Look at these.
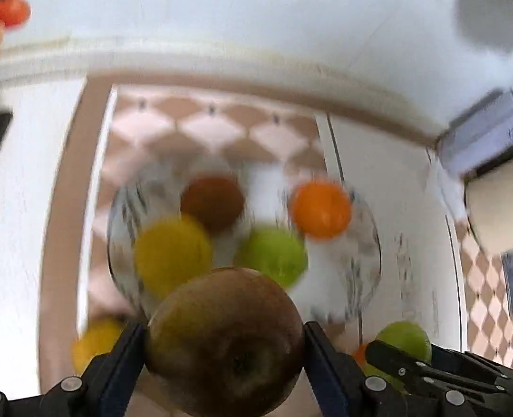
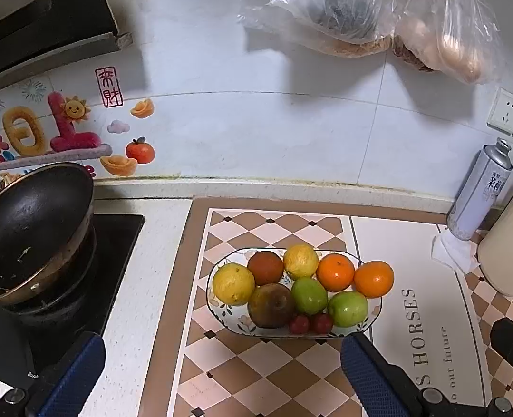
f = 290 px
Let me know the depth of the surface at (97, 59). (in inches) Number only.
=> 16.2
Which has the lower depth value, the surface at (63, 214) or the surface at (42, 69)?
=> surface at (42, 69)
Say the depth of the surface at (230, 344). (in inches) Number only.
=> 15.4
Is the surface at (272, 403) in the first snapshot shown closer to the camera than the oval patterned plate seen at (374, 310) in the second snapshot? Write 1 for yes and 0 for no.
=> 1
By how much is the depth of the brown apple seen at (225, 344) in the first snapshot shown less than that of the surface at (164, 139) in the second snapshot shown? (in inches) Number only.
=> 18.0
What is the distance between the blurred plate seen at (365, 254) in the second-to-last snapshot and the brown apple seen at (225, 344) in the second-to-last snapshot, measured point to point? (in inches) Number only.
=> 10.4
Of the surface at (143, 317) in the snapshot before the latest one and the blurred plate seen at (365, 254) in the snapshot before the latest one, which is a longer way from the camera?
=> blurred plate seen at (365, 254) in the snapshot before the latest one
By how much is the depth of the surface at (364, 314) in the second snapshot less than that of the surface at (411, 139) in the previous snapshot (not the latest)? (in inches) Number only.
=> 3.5
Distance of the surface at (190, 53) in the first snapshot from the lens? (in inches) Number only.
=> 12.8
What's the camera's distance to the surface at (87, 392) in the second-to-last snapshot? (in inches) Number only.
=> 2.3
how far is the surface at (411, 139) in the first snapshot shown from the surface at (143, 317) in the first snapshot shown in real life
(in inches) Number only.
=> 19.9
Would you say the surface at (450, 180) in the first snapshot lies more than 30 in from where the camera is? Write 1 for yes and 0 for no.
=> 0
